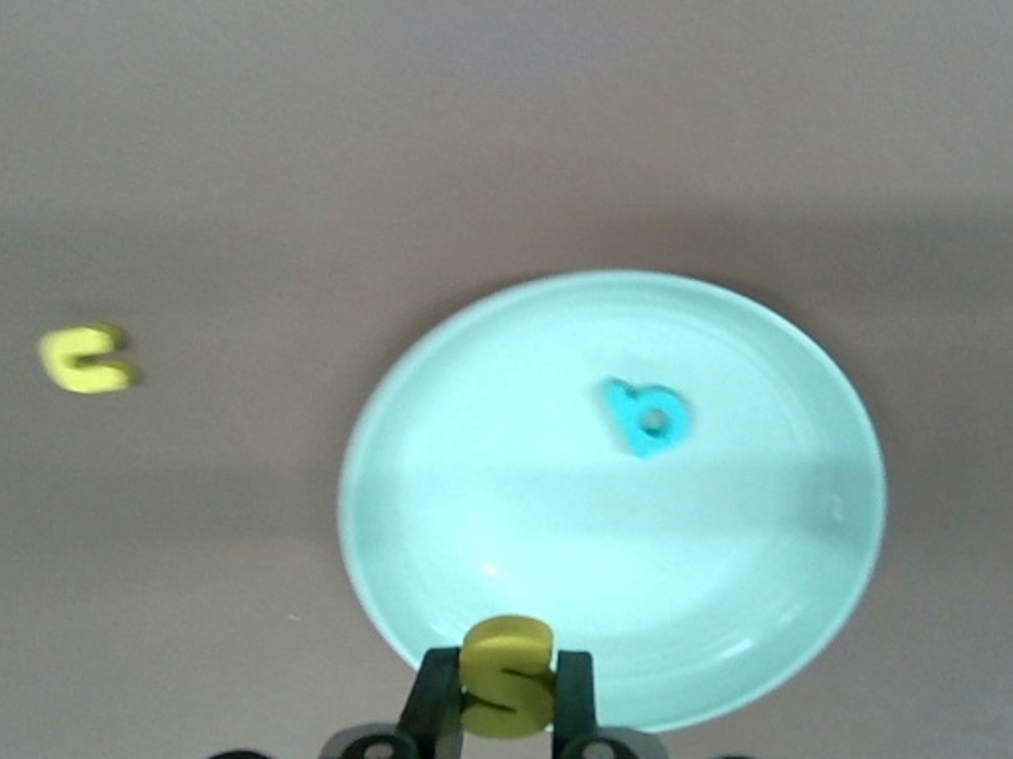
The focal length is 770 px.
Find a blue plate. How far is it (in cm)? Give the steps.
Pixel: (618, 455)
Endpoints: (362, 415), (872, 567)
Size in the image = √((872 − 362)² + (567 − 415)²) = 532 px
True size ≈ 19.4 cm
Distance from the camera = focal length × true size / size in the image = 770 × 19.4 / 532 = 28.1 cm
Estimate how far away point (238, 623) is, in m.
0.330
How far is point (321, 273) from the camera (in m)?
0.267
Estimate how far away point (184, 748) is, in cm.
36.1
